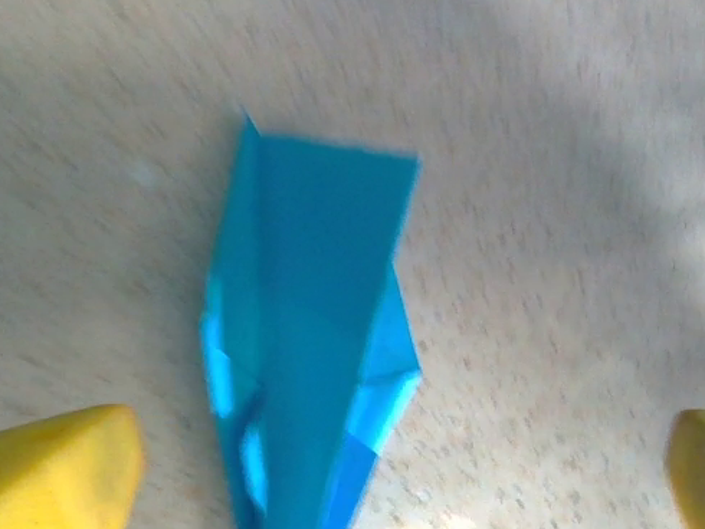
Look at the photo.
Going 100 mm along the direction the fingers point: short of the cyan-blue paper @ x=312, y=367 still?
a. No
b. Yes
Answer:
a.
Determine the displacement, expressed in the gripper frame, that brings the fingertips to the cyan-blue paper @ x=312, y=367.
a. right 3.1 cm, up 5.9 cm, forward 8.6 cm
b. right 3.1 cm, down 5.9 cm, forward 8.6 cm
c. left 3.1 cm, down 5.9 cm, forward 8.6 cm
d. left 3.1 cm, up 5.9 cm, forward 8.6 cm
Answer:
c.
